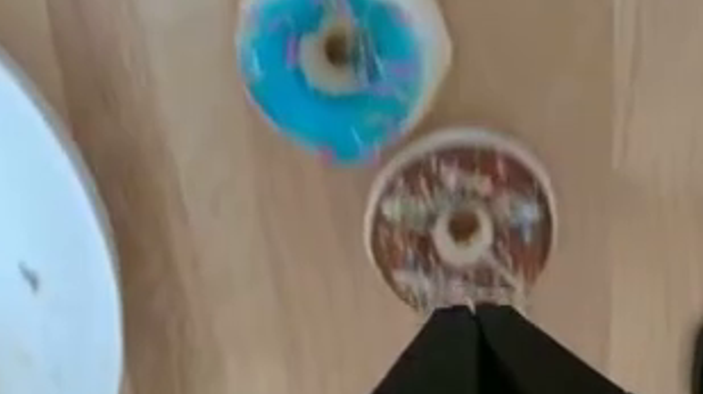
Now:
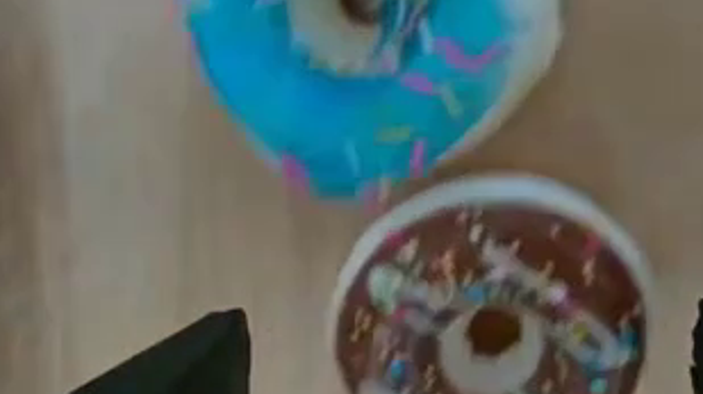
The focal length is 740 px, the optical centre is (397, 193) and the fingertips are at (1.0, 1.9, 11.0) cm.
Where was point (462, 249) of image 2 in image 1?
[428, 175]
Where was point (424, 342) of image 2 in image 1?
[423, 238]
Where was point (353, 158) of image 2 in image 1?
[357, 138]
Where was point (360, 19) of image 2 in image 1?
[340, 62]
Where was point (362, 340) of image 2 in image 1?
[387, 245]
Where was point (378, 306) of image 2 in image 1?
[391, 220]
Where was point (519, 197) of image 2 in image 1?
[451, 140]
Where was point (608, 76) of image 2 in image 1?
[486, 59]
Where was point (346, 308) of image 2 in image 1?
[374, 228]
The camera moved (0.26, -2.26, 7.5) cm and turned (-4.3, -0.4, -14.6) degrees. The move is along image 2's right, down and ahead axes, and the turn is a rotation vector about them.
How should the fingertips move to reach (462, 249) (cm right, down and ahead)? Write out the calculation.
Match in image 1: (428, 175)
Lens distortion: small
Corrected for the turn = (428, 175) rotated by (4.3, 0.4, 14.6) degrees = (444, 129)
Disparity in y = 129 - 249 = -120 px
Pixels from centre = 129 - 193 = -64 px
Depth = (focal length * move down - pixels from centre * move ahead) / disparity = (740 * (-2.26) - (-64) * 7.5) / (-120) = (-1672.4 - (-480)) / (-120) = -1192.4 / (-120) = 9.9 cm
Right of the camera = (x - centre x) * depth / focal length = (462 - 397) * 9.9 / 740 = 0.9 cm
Down from the camera = (y - centre y) * depth / focal length = (249 - 193) * 9.9 / 740 = 0.7 cm
Offset = (right, down, depth) - fingertips = (0.9, 0.7, 9.9) - (1.0, 1.9, 11.0) = (-0.1, -1.2, -1.1) cm
Between the fingers? maybe
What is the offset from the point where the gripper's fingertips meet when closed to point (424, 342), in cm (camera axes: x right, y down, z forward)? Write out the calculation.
Match in image 1: (423, 238)
Lens distortion: small
Corrected for the turn = (423, 238) rotated by (4.3, 0.4, 14.6) degrees = (423, 189)
Disparity in y = 189 - 342 = -153 px
Pixels from centre = 189 - 193 = -4 px
Depth = (focal length * move down - pixels from centre * move ahead) / disparity = (740 * (-2.26) - (-4) * 7.5) / (-153) = (-1672.4 - (-30)) / (-153) = -1642.4 / (-153) = 10.7 cm
Right of the camera = (x - centre x) * depth / focal length = (424 - 397) * 10.7 / 740 = 0.4 cm
Down from the camera = (y - centre y) * depth / focal length = (342 - 193) * 10.7 / 740 = 2.2 cm
Offset = (right, down, depth) - fingertips = (0.4, 2.2, 10.7) - (1.0, 1.9, 11.0) = (-0.6, 0.3, -0.3) cm
Between the fingers? yes
